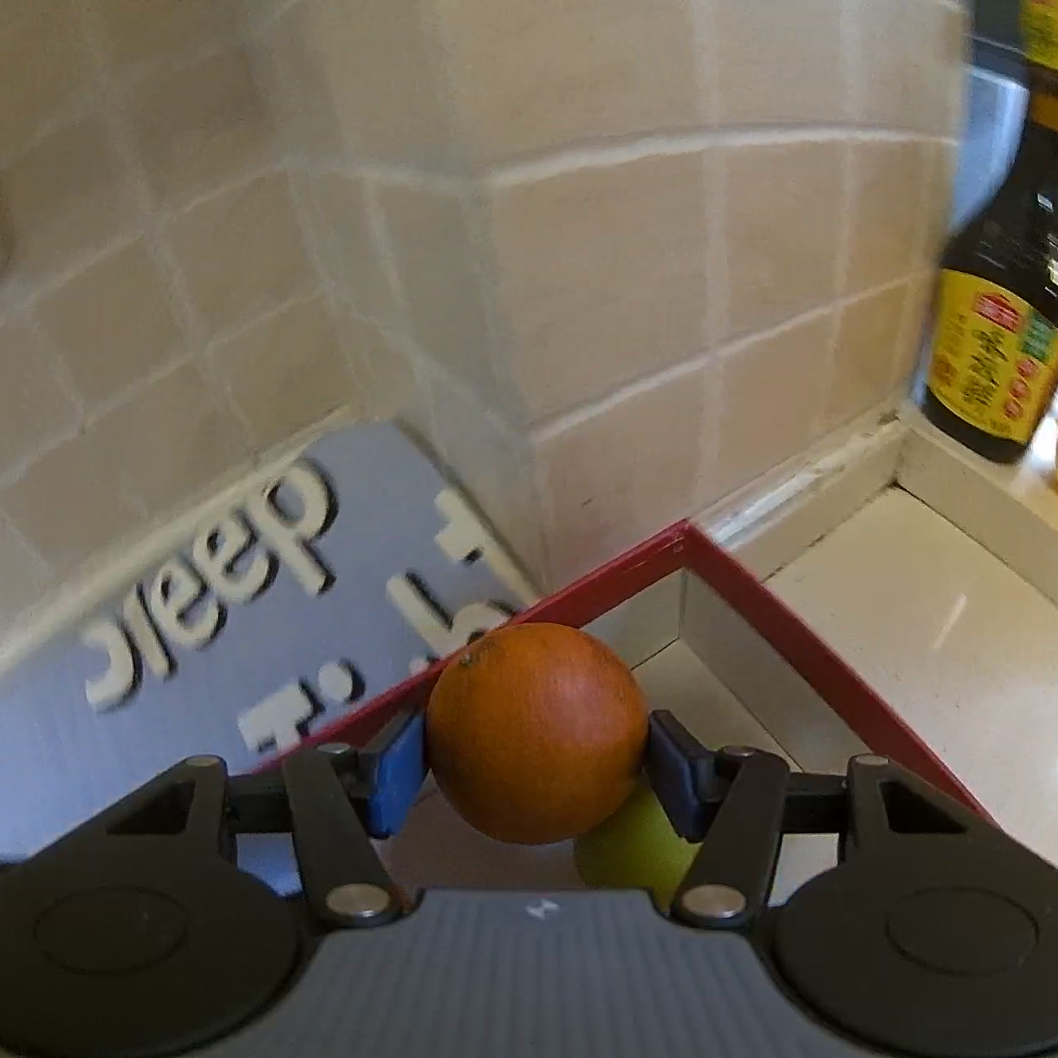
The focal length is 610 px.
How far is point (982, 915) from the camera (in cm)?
4.4
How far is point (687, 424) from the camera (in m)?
0.199
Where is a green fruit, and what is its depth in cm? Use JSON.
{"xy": [633, 850], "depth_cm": 12.8}
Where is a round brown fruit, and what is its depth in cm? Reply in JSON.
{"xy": [538, 718], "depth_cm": 11.5}
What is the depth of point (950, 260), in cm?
21.4
